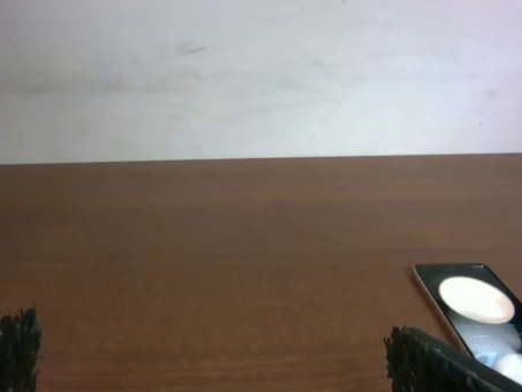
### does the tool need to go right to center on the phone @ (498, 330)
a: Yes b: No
a

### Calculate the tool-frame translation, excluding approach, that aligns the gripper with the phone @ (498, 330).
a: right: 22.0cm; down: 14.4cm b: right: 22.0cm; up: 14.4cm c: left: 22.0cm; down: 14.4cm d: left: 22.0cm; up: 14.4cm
a

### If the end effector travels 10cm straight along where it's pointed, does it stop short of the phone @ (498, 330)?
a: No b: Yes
b

